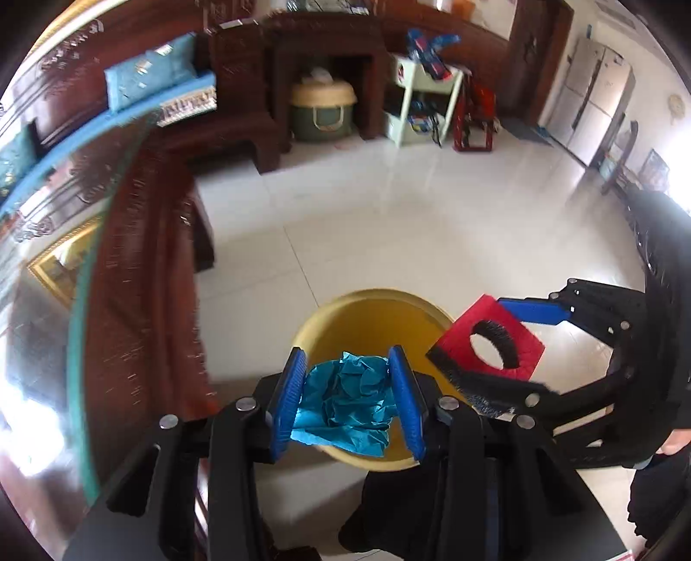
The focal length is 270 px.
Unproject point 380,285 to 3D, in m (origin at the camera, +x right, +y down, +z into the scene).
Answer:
(0.097, -0.009, 0.763)

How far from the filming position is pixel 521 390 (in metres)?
0.106

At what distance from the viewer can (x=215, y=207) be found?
896 millimetres

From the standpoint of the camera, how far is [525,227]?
3.348 feet

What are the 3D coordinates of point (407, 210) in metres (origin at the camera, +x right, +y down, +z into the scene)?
(0.229, -0.297, 0.967)

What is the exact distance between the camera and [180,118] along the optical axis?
65.2 centimetres

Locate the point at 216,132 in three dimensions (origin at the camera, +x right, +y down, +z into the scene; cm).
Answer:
(-47.5, -56.7, 76.1)

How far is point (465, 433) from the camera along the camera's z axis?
0.203 feet

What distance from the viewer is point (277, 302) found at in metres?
0.704

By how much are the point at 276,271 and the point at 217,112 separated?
0.651 meters

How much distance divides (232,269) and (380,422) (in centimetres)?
74.3

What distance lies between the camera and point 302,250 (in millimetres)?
810

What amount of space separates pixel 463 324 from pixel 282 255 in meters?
0.699

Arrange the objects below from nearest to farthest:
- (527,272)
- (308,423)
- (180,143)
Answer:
(308,423) < (180,143) < (527,272)

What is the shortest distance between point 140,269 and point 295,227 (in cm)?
63.5

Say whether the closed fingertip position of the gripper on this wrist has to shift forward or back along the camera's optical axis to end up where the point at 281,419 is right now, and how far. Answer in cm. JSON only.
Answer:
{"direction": "back", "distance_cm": 5.6}

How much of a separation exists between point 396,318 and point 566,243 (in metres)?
1.212

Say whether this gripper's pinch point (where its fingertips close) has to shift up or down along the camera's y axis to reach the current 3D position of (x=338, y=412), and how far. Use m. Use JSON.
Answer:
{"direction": "down", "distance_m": 0.020}

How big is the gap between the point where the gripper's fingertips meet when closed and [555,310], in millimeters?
148

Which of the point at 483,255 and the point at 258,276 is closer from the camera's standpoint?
the point at 258,276

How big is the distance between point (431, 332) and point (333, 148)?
1.100m

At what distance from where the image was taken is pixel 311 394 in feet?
0.374

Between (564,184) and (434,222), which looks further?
(564,184)

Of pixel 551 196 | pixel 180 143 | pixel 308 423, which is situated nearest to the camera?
pixel 308 423

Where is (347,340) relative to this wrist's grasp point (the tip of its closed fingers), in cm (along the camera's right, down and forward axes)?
(0.1, 7.2, 40.5)

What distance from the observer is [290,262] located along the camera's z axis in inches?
30.78

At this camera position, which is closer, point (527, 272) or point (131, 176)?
point (131, 176)
